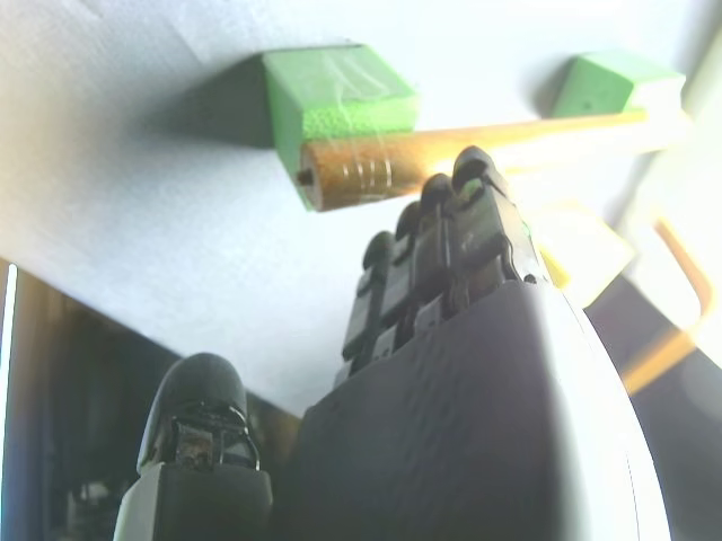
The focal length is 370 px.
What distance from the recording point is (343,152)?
0.521 ft

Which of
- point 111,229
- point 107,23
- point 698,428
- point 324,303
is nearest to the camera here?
point 107,23

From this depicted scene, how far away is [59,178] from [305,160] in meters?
0.136

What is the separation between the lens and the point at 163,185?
0.217 meters

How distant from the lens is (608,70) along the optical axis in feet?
0.886

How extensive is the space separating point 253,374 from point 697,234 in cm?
59.6

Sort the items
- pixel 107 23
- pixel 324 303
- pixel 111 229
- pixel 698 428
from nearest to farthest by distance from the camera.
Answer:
pixel 107 23 < pixel 111 229 < pixel 324 303 < pixel 698 428

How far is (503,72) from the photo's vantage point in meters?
0.272

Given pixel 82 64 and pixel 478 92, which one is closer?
pixel 82 64

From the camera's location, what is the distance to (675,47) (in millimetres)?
339

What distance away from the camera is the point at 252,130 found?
8.58 inches

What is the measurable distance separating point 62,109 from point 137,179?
4.6 cm

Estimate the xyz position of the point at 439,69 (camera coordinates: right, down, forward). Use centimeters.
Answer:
(3.5, -14.5, 24.6)

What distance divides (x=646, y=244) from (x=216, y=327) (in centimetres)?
61.2

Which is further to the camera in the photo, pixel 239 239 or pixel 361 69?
pixel 239 239

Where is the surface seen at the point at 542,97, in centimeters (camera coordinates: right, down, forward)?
(12.9, -15.8, 30.7)

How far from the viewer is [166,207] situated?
0.749 ft

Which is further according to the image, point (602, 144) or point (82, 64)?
point (602, 144)

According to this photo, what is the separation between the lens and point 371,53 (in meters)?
0.201

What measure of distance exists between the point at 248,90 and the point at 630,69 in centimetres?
27.0

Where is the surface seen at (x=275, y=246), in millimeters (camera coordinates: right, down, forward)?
(-87, -33, 294)

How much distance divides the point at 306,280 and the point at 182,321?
107 mm

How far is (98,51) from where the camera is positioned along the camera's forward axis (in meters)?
0.160
